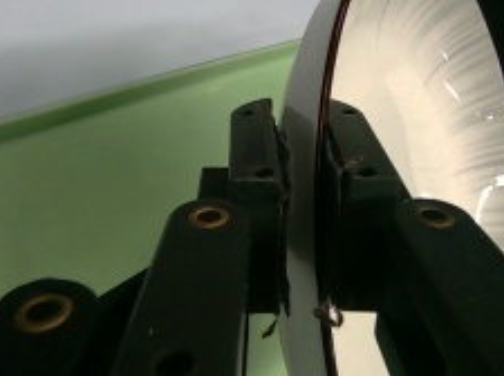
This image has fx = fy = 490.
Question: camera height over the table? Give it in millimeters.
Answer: Roughly 220 mm.

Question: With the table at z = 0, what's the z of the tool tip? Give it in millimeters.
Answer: Roughly 143 mm.

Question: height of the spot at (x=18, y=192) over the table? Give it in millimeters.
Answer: Roughly 0 mm.

